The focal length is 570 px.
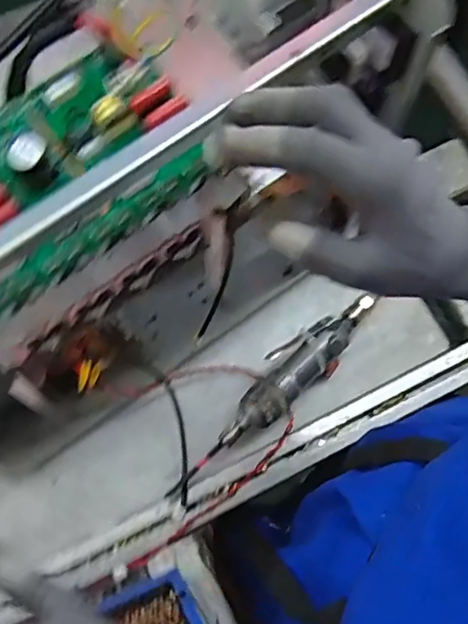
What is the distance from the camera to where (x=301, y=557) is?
464 millimetres

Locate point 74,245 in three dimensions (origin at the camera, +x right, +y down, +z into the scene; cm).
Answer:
(-10.9, -4.2, 39.7)

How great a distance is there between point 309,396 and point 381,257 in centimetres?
34.7

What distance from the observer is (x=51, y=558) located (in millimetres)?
549

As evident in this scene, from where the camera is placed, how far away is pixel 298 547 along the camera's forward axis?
0.484 meters

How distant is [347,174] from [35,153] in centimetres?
20.3

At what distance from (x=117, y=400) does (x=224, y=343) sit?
152mm

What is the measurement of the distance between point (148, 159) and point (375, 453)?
0.977ft

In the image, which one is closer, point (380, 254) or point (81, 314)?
point (380, 254)

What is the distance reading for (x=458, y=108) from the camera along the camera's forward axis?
0.788 m

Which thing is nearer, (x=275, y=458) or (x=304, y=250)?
(x=304, y=250)

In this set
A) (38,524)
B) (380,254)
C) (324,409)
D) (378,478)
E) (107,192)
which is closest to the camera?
(380,254)

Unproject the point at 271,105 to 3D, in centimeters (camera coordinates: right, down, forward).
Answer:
(1.9, -10.5, 32.4)

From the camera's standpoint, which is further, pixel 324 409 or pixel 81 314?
pixel 324 409

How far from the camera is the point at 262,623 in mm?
490

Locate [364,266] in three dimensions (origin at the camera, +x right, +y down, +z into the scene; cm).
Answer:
(6.9, -2.2, 31.8)

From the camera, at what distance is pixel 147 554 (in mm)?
553

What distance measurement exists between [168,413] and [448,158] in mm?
733

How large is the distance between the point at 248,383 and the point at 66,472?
0.220 meters

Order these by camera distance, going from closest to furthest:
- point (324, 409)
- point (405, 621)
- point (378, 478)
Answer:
point (405, 621) → point (378, 478) → point (324, 409)

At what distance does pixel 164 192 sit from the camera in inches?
16.32

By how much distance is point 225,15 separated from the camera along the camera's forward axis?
51.0cm

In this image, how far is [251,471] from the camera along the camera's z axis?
0.596m
